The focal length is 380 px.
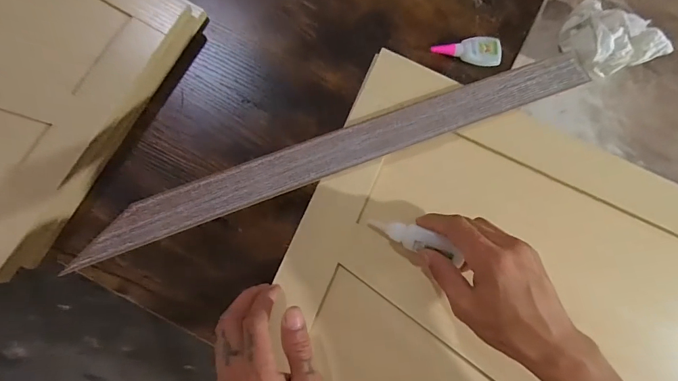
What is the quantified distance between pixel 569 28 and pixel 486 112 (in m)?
0.25

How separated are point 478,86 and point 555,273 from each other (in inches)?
8.00

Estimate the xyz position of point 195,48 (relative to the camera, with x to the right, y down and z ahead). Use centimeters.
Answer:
(-19.3, -19.2, 51.3)

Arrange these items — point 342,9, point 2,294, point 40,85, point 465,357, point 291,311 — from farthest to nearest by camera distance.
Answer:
point 2,294
point 342,9
point 40,85
point 465,357
point 291,311

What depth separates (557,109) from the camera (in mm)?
554

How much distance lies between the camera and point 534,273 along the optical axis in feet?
0.95

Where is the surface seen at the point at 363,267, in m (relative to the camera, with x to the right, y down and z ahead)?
(0.023, 0.073, 0.368)

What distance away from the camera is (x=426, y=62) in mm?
539

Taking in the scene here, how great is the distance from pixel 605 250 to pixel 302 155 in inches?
12.56

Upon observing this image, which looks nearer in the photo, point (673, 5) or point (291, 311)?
point (291, 311)

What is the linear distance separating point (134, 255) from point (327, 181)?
0.869 feet

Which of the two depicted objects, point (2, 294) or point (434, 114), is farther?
point (2, 294)

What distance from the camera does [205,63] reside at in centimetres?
50.6

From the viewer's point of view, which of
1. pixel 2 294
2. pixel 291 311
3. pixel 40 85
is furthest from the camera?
pixel 2 294

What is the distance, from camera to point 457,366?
0.35 meters

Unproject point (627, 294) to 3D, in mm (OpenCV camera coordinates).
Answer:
(292, 105, 394)

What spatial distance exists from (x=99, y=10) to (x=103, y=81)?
0.276 ft

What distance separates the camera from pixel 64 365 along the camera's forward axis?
3.850 feet

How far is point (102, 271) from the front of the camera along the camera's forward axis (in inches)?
17.76

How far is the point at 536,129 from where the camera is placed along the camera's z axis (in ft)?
1.31

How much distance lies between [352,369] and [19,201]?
416mm

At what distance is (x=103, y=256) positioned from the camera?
1.140 ft

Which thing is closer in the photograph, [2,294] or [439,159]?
[439,159]
